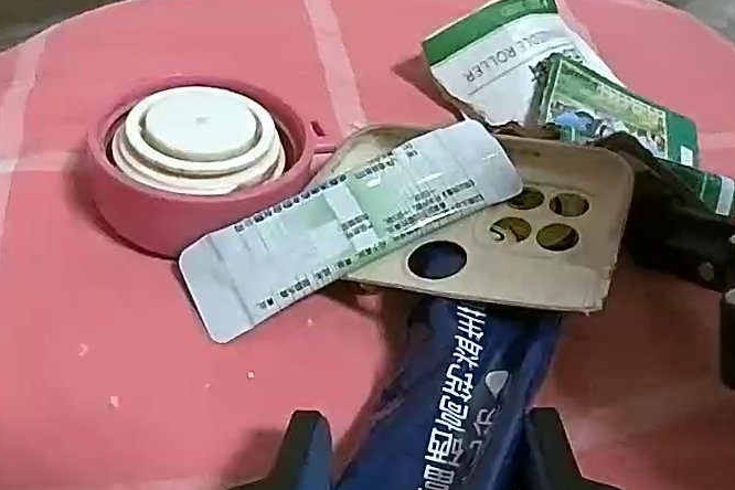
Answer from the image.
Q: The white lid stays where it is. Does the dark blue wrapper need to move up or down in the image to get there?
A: up
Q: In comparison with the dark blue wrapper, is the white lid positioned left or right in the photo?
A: left
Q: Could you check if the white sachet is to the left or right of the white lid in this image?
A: right
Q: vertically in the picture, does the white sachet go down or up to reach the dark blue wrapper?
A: down
